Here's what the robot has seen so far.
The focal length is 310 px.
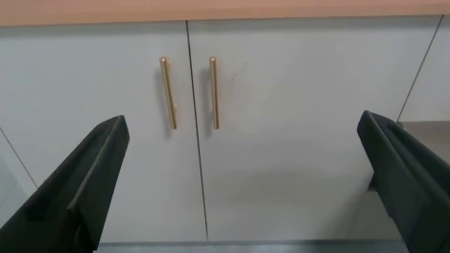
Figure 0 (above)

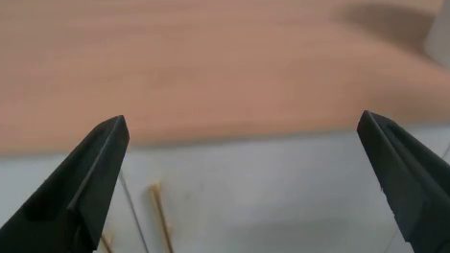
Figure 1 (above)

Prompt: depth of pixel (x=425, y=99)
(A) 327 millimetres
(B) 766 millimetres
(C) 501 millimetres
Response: A

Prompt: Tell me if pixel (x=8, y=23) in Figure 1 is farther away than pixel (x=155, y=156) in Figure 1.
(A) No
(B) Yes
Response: B

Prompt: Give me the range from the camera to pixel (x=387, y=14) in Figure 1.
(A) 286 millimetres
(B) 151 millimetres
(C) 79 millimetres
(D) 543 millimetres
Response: D

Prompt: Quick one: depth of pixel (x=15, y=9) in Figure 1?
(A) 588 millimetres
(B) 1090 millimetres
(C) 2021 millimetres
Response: A

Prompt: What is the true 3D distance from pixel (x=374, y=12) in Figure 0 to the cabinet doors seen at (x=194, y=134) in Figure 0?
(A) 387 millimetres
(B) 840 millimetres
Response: A

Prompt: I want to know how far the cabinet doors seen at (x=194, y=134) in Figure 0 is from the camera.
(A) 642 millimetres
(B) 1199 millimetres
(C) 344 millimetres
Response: A

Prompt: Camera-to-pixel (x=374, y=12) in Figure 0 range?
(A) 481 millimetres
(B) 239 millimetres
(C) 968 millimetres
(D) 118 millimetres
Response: A

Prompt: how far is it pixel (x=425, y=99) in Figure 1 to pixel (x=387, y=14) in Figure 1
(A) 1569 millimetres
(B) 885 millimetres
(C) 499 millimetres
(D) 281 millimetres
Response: D

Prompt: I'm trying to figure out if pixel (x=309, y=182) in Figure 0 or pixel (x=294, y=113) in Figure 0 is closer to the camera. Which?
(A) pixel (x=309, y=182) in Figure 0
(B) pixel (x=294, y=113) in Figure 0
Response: B

